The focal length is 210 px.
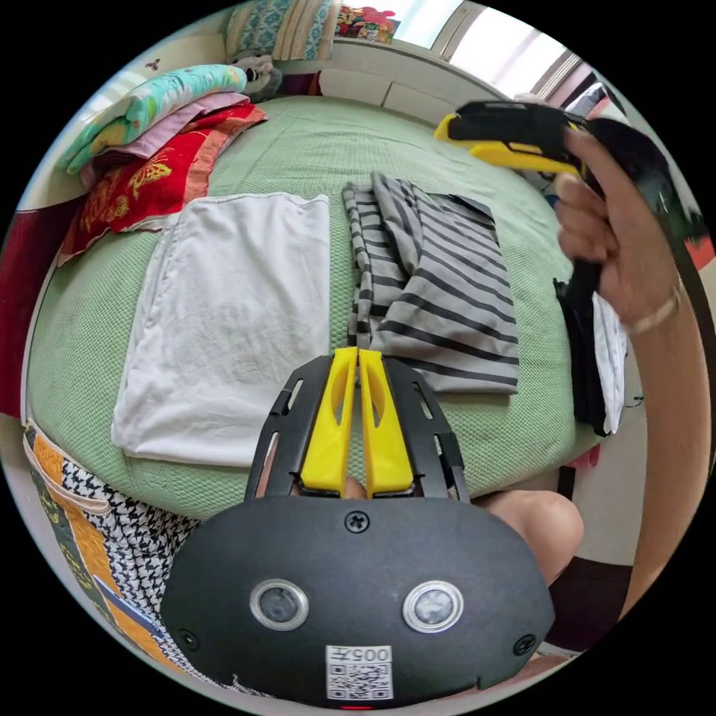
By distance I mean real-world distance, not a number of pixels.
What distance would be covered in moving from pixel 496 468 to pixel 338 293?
1.138 ft

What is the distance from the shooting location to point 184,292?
19.5cm

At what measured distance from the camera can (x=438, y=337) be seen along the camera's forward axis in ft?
0.81

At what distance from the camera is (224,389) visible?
19.6cm

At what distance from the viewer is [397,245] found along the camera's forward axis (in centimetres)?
25.1

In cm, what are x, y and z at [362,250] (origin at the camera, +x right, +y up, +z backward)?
(0.3, 14.5, -24.5)

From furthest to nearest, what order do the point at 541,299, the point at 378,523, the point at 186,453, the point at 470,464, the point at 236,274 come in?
the point at 541,299, the point at 470,464, the point at 236,274, the point at 186,453, the point at 378,523

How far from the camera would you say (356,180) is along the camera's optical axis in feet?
1.03

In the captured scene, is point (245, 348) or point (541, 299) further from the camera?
point (541, 299)

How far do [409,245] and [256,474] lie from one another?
0.960 ft

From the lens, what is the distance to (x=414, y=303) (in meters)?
0.23

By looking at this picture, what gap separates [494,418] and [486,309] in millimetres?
165

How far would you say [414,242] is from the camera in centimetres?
25.8

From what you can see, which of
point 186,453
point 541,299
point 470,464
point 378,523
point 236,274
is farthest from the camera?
point 541,299

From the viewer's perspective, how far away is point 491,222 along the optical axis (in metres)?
0.33

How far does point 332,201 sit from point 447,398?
0.35 m

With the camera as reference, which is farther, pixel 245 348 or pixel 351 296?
pixel 351 296

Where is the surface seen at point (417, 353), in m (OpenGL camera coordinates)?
(0.067, 0.013, -0.241)

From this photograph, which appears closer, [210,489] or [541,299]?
[210,489]

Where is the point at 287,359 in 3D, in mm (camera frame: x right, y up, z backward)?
(-76, 5, -212)

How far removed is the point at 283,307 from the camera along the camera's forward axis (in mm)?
215

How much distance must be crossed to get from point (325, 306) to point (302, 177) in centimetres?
30.3

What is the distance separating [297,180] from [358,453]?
46.1 centimetres
